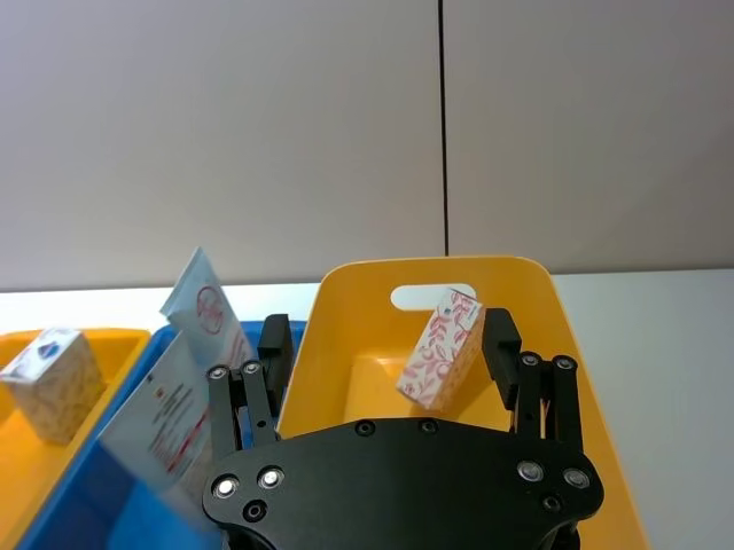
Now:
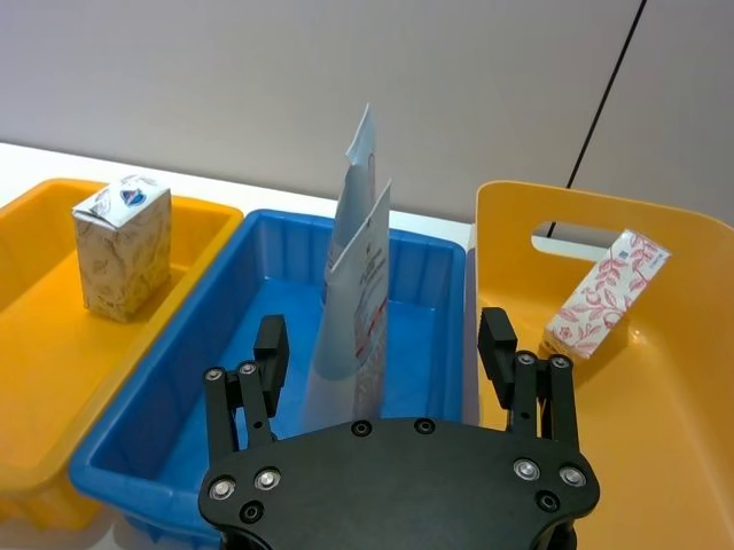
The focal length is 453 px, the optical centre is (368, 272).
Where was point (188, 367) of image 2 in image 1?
[103, 481]
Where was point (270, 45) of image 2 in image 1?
[160, 179]
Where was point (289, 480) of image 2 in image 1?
on the gripper
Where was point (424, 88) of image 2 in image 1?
[293, 184]
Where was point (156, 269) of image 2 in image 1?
[91, 394]
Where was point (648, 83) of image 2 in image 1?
[472, 141]
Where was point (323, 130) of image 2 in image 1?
[226, 232]
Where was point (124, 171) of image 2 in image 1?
[80, 297]
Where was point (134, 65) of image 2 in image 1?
[63, 216]
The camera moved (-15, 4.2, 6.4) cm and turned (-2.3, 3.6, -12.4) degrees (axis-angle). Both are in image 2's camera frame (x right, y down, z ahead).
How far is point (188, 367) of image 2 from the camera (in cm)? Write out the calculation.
Match in image 1: (103, 481)
Lens distortion: small
Corrected for the turn = (103, 481) rotated by (2.3, -3.6, 12.4) degrees = (29, 402)
Shift in x = 29 - 188 = -159 px
Pixels from centre = 29 - 368 = -339 px
Depth = (focal length × move right - pixels from centre × move ahead) / shift = (453 × (-15) - (-339) × 6.4) / (-159) = (-6795 - (-2169.6)) / (-159) = -4625.4 / (-159) = 29.1 cm
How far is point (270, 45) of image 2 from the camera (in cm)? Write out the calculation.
Match in image 1: (160, 179)
Lens distortion: small
Corrected for the turn = (160, 179) rotated by (2.3, -3.6, 12.4) degrees = (150, 109)
Shift in x = 150 - 270 = -120 px
Pixels from centre = 150 - 368 = -218 px
Depth = (focal length × move right - pixels from centre × move ahead) / shift = (453 × (-15) - (-218) × 6.4) / (-120) = (-6795 - (-1395.2)) / (-120) = -5399.8 / (-120) = 45.0 cm
